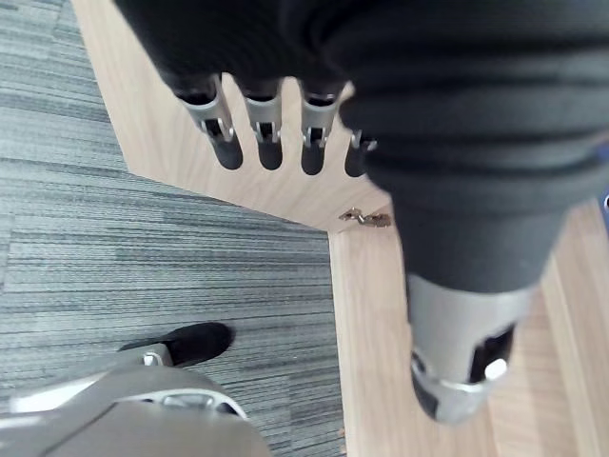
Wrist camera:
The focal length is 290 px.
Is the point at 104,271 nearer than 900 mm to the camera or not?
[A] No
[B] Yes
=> B
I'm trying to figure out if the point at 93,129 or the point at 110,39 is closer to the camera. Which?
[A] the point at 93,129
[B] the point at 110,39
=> B
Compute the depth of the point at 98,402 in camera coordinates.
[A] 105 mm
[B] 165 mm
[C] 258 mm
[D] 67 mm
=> B
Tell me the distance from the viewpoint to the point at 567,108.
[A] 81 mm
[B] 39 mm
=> B
